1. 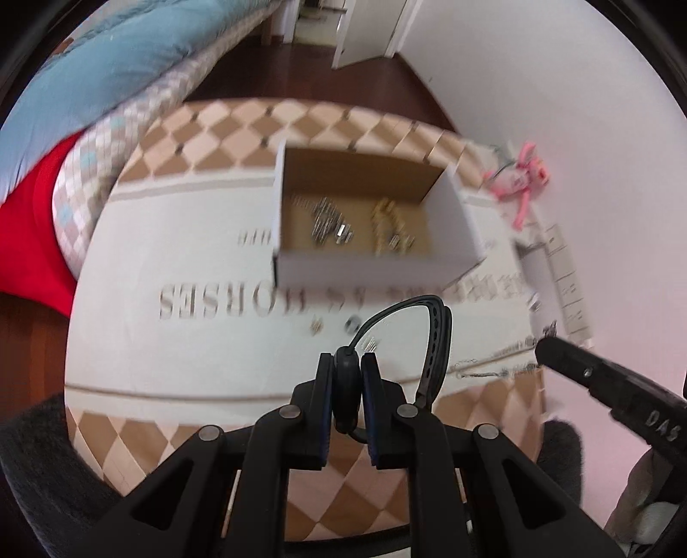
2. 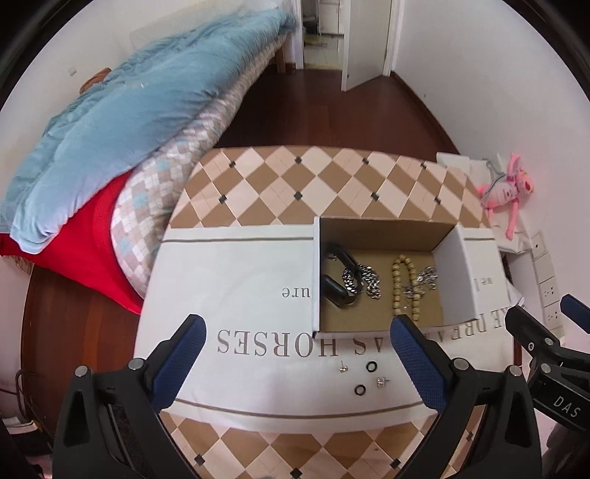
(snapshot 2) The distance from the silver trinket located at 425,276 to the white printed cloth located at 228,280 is 26.7 cm.
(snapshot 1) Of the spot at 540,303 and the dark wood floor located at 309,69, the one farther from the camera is the dark wood floor located at 309,69.
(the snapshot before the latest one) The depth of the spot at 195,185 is 25.7 cm.
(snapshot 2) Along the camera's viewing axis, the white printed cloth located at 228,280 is 28.8 cm out.
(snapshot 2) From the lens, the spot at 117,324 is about 68.5 cm away.
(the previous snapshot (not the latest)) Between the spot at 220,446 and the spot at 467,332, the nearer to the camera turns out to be the spot at 220,446.
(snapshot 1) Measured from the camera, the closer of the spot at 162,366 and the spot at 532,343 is the spot at 162,366.
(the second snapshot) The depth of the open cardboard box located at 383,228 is 25.1 cm.
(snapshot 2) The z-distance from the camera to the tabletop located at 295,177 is 36.6 cm.
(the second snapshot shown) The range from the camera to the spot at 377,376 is 22.5 cm.
